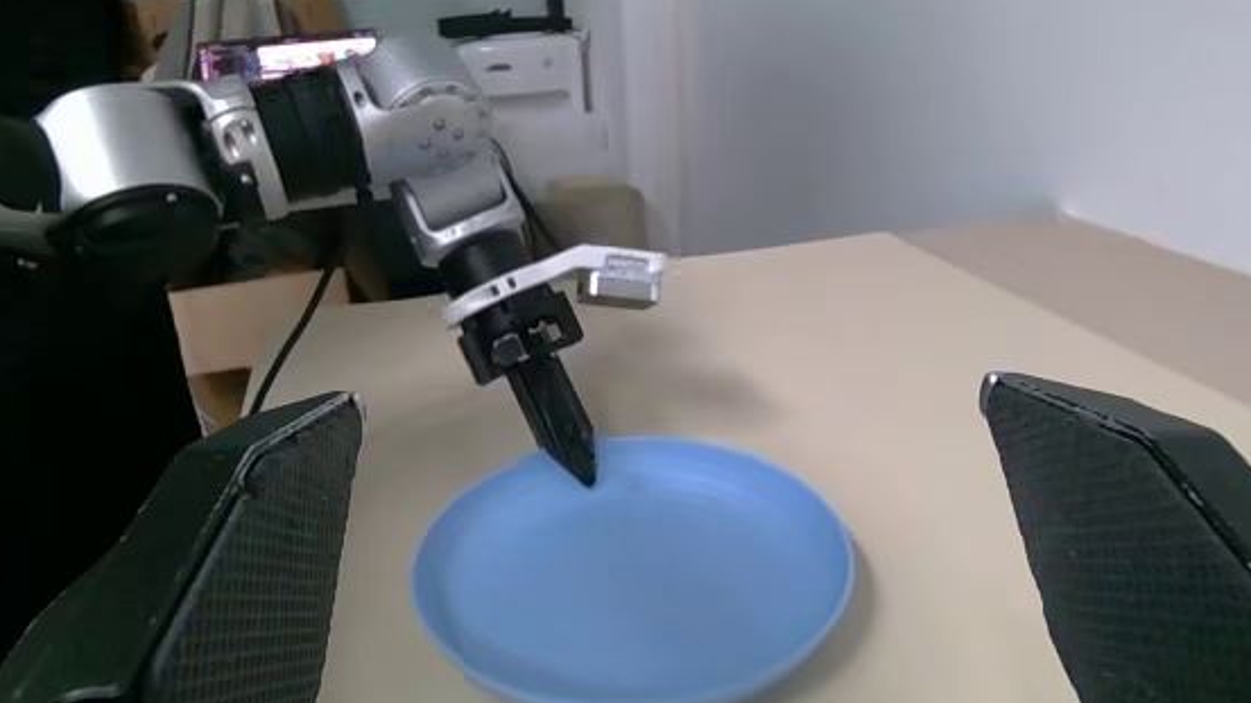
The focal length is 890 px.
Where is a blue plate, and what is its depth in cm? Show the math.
Position in the image: (650, 597)
Edge pixels: (412, 583), (851, 583)
Size in the image = 851 - 412 = 439 px
True size ≈ 17.7 cm
Depth = focal length · true size / size in the image = 890 · 17.7 / 439 = 35.9 cm
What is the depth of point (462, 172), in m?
0.45
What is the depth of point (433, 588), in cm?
37.3
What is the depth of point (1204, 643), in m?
0.07
